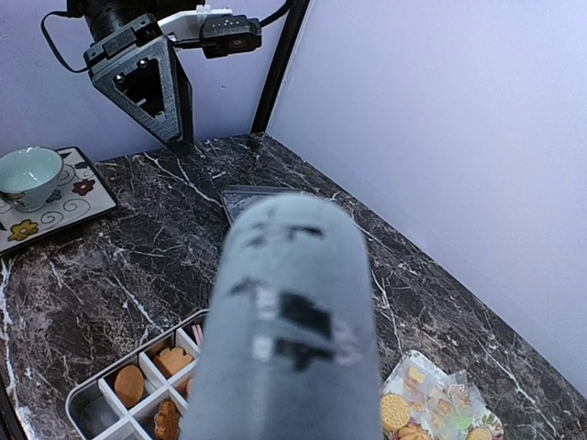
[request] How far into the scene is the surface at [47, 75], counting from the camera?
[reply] roughly 381mm
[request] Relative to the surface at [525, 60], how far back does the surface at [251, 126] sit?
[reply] roughly 431mm
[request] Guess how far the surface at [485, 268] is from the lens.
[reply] roughly 561mm
